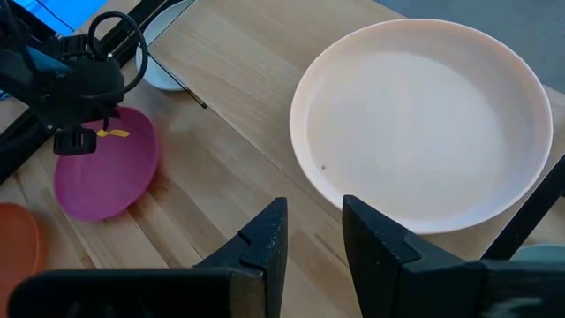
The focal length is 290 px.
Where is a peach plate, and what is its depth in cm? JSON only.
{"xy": [419, 119], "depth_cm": 24.7}
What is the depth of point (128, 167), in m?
0.48
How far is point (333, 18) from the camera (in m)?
0.30
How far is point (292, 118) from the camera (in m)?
0.24
